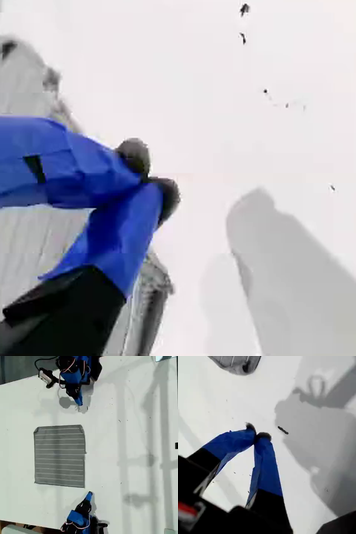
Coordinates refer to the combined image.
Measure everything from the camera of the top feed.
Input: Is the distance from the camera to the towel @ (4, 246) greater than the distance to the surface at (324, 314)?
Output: Yes
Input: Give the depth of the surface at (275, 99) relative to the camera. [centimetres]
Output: Roughly 14.3 cm.
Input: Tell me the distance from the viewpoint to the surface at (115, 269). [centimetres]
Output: It's roughly 11.0 cm from the lens.
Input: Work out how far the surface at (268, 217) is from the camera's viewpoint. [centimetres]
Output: Somewhere near 14.1 cm.
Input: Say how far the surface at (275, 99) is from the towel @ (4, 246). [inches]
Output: Straight line: 10.0 in.
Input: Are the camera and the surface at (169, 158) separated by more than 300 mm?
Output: No
